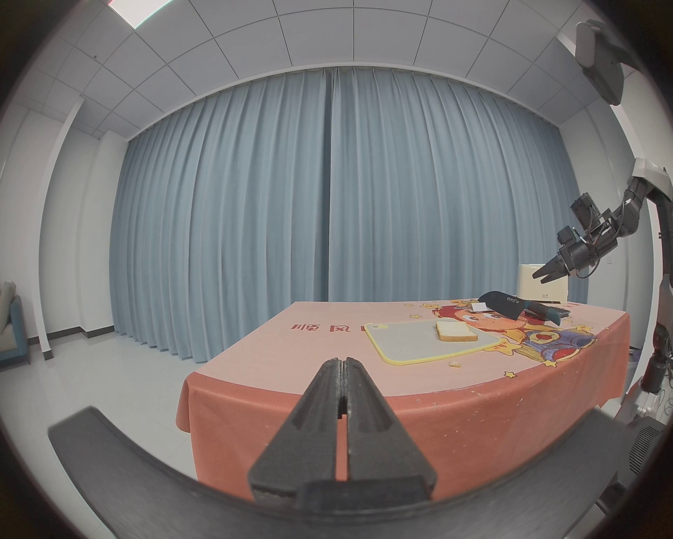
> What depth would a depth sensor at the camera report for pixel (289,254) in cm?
124 centimetres
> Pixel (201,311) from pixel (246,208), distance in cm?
96 centimetres
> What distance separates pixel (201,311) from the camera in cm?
133 centimetres
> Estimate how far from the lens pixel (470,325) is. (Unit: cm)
38 centimetres
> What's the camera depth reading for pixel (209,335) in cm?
133 centimetres
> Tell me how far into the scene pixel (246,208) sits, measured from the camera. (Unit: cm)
130 centimetres
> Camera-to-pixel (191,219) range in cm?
133 centimetres
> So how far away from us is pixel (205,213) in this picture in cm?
132 centimetres
